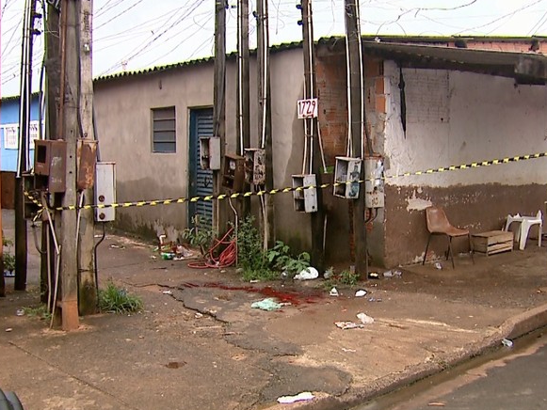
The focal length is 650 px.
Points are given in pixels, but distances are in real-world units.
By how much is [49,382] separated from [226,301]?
298 centimetres

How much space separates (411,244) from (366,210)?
3.51 feet

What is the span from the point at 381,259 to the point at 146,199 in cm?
550

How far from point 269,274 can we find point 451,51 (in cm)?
378

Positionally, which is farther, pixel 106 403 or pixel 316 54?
pixel 316 54

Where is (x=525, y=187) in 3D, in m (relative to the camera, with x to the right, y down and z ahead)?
(4.56, -0.31, 11.64)

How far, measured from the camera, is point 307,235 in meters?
9.26

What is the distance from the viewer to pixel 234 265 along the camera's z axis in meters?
9.82

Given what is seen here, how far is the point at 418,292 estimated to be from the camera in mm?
8121

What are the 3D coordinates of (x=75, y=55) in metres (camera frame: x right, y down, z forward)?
(-1.90, -1.44, 6.24)

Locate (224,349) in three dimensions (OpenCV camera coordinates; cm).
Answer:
(-45, 132, 590)

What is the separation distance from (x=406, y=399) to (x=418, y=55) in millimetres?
4952

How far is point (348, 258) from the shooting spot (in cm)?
936

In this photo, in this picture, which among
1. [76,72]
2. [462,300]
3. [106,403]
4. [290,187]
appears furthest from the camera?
[290,187]

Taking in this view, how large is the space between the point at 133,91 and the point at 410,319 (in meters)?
8.21

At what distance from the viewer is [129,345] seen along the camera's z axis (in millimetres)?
5920

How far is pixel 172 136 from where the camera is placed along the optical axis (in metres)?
12.0

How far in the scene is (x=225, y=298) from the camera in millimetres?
7879

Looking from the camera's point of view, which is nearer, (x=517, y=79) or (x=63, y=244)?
(x=63, y=244)

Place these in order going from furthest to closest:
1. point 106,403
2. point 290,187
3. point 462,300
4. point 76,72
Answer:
point 290,187 > point 462,300 > point 76,72 > point 106,403

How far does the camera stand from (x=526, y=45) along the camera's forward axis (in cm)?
1583

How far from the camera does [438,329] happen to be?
21.4 feet
